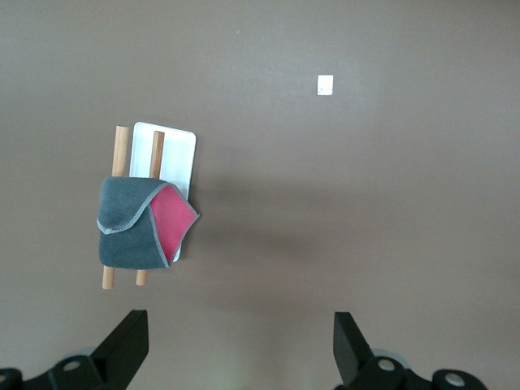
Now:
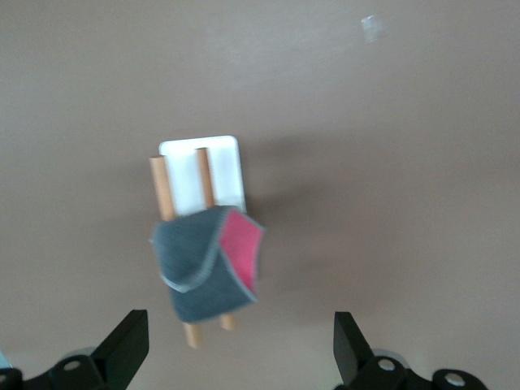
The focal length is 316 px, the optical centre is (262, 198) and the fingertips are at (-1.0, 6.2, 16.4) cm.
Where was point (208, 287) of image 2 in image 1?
[131, 240]
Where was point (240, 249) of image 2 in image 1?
[171, 223]
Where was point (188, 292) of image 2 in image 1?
[110, 236]
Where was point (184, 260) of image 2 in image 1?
[117, 210]
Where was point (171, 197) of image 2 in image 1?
[127, 165]
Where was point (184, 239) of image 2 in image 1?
[121, 194]
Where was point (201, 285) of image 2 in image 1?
[125, 236]
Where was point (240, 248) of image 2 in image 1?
[172, 222]
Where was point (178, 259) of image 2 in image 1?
[112, 208]
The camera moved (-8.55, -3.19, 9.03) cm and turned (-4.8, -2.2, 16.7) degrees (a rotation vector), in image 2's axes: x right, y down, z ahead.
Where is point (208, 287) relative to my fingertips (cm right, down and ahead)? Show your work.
Match in image 1: (131, 240)
Lens distortion: small
With the camera's turn undone = (131, 240) rotated by (4.8, 2.2, -16.7) degrees = (160, 246)
Parallax in x = 160 - 208 = -48 px
Pixels from centre = 160 - 262 = -102 px
Depth = (focal length × move right - pixels from centre × move ahead) / parallax = (316 × (-8.55) - (-102) × 9.03) / (-48) = (-2701.8 - (-921.06)) / (-48) = -1780.74 / (-48) = 37.1 cm
Right of the camera = (x - centre x) × depth / focal length = (208 - 262) × 37.1 / 316 = -6.3 cm
Down from the camera = (y - centre y) × depth / focal length = (287 - 198) × 37.1 / 316 = 10.4 cm
Offset = (right, down, depth) - fingertips = (-6.3, 10.4, 37.1) - (-1.0, 6.2, 16.4) = (-5.3, 4.2, 20.7) cm
If I closed now, would that point be between the fingertips? no
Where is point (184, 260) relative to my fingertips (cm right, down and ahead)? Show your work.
Match in image 1: (117, 210)
Lens distortion: small
With the camera's turn undone = (117, 210) rotated by (4.8, 2.2, -16.7) degrees = (137, 222)
Parallax in x = 137 - 184 = -47 px
Pixels from centre = 137 - 262 = -125 px
Depth = (focal length × move right - pixels from centre × move ahead) / parallax = (316 × (-8.55) - (-125) × 9.03) / (-47) = (-2701.8 - (-1128.75)) / (-47) = -1573.05 / (-47) = 33.5 cm
Right of the camera = (x - centre x) × depth / focal length = (184 - 262) × 33.5 / 316 = -8.3 cm
Down from the camera = (y - centre y) × depth / focal length = (260 - 198) × 33.5 / 316 = 6.6 cm
Offset = (right, down, depth) - fingertips = (-8.3, 6.6, 33.5) - (-1.0, 6.2, 16.4) = (-7.3, 0.4, 17.1) cm
If I closed now, would that point be between the fingertips? no
